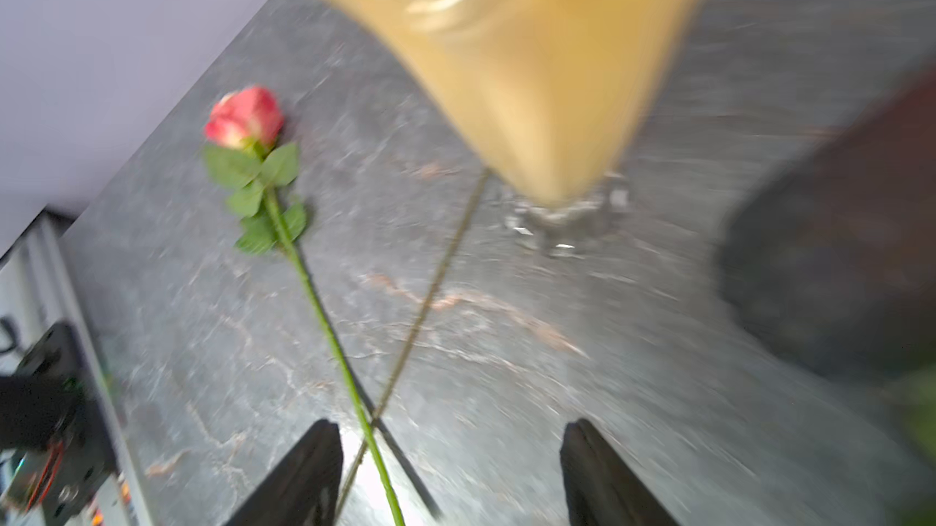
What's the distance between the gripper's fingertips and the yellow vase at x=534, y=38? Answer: around 9.5 centimetres
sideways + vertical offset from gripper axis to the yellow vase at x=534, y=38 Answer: 1.9 centimetres to the right; 8.7 centimetres up
